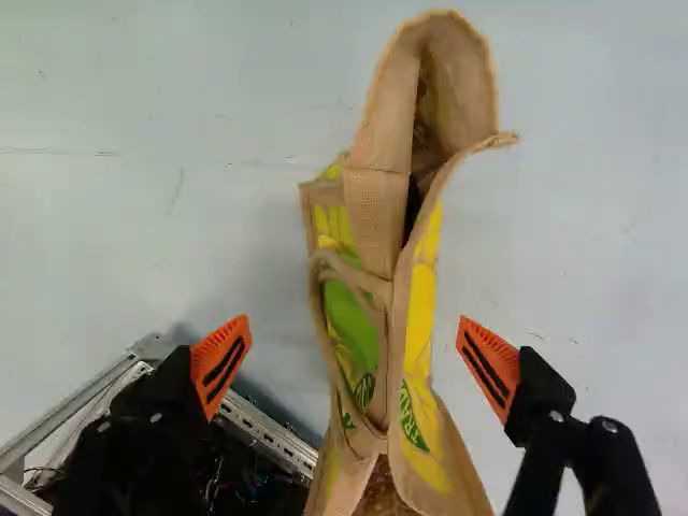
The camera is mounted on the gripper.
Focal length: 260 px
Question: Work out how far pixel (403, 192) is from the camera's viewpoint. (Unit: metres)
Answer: Close to 0.182 m.

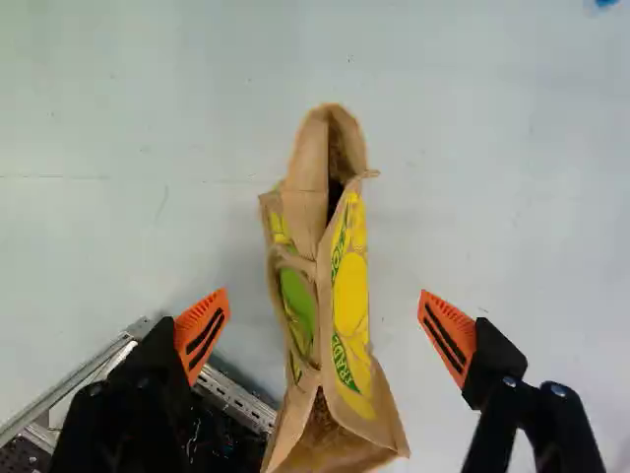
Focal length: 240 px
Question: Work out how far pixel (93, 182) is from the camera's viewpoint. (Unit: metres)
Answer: Close to 0.498 m.

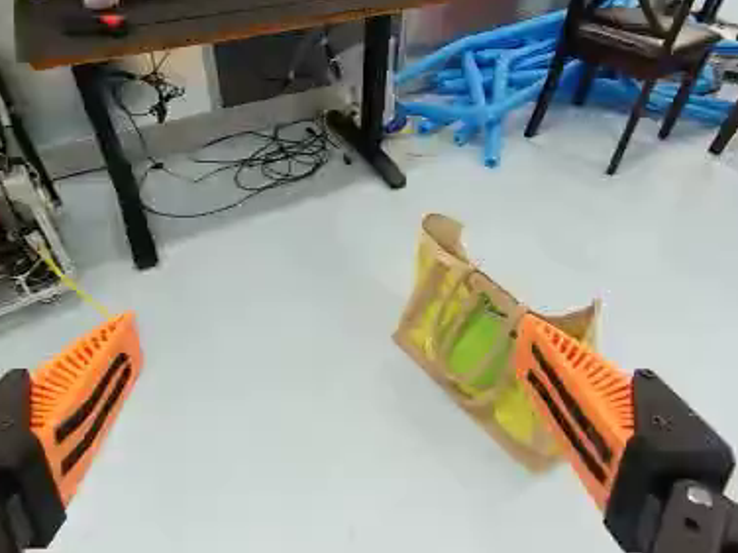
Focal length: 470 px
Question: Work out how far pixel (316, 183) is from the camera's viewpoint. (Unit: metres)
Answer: Close to 1.685 m.

